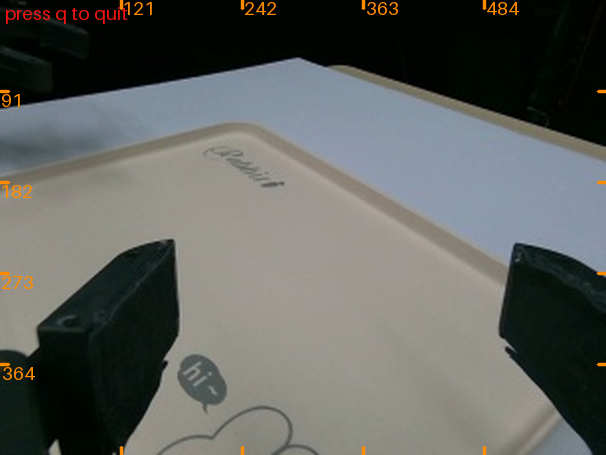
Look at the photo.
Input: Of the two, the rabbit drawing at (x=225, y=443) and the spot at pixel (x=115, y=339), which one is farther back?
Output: That would be the rabbit drawing at (x=225, y=443).
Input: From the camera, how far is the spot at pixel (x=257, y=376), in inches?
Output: 8.2 in, roughly.
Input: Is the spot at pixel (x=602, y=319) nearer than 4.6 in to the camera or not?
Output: yes
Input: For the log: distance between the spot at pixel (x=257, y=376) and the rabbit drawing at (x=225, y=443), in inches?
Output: It comes to 1.4 in.
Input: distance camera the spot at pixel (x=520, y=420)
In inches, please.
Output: 7.4 in, roughly.
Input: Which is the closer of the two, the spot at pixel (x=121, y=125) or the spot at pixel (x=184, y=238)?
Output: That would be the spot at pixel (x=184, y=238).
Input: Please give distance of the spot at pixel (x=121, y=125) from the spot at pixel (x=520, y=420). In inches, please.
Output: They're about 17.9 in apart.
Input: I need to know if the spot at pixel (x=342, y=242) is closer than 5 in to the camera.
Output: no
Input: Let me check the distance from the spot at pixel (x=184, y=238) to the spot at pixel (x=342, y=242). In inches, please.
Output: My estimate is 4.3 in.
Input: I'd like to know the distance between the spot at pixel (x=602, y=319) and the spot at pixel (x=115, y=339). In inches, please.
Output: Looks like 3.1 in.
